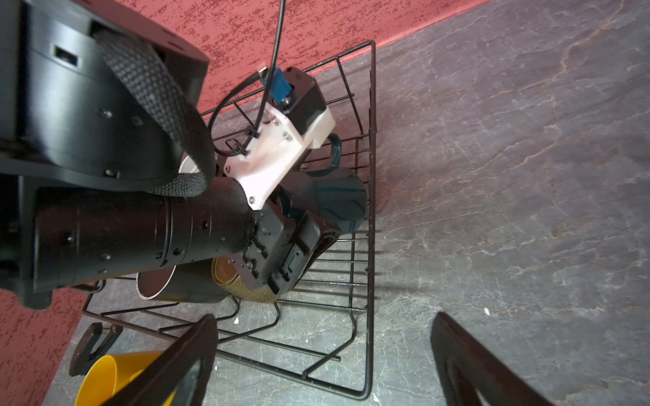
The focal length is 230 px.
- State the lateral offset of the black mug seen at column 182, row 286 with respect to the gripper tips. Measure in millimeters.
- 172 mm left
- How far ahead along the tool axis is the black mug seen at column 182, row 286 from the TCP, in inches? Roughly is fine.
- 6 in
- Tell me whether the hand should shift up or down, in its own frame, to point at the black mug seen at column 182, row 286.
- down
